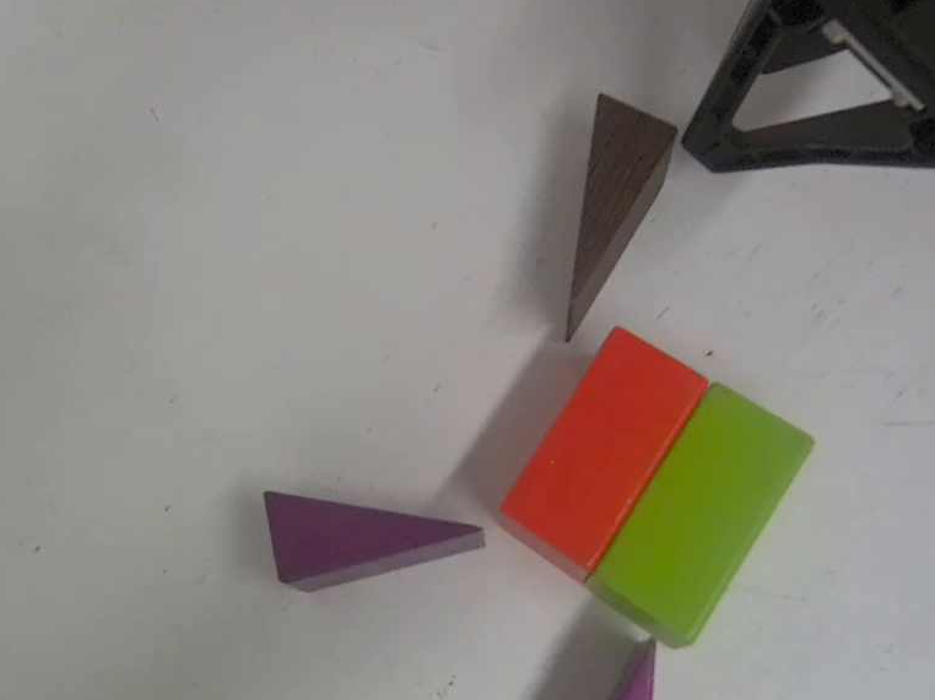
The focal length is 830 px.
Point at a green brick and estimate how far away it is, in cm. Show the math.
Pixel: (735, 459)
Endpoints: (636, 621), (764, 410)
Size in pixels = √((764 − 636)² + (621 − 410)²) = 247 px
True size ≈ 6.2 cm
Depth = focal length × true size / size in pixels = 830 × 6.2 / 247 = 20.8 cm
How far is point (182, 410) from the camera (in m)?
0.28
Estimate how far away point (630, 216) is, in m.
0.25
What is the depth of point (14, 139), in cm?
32.0
